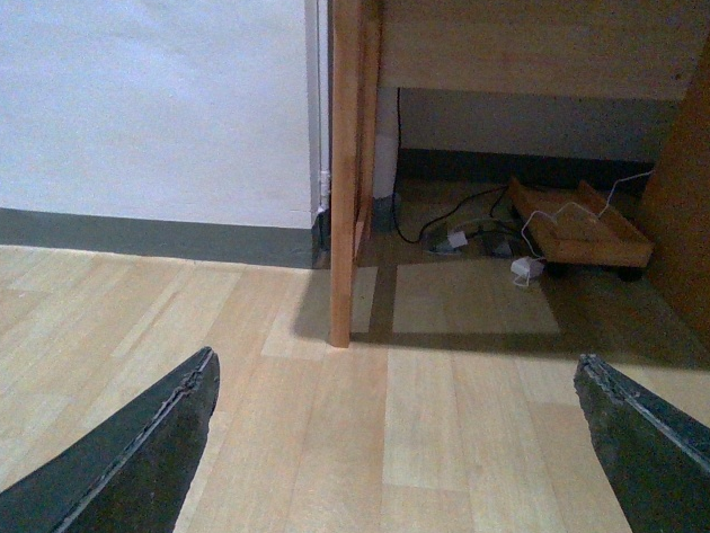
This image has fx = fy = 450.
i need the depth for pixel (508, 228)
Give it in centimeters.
I'd say 134.6cm.
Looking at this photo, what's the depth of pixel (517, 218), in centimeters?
Roughly 141.2cm from the viewpoint.
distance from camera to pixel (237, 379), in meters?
About 0.796m from the camera.
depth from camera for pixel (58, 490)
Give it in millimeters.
The camera is 60mm from pixel (58, 490).
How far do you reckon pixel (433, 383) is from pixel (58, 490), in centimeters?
Around 78.3cm.
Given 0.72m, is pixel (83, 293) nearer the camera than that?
no
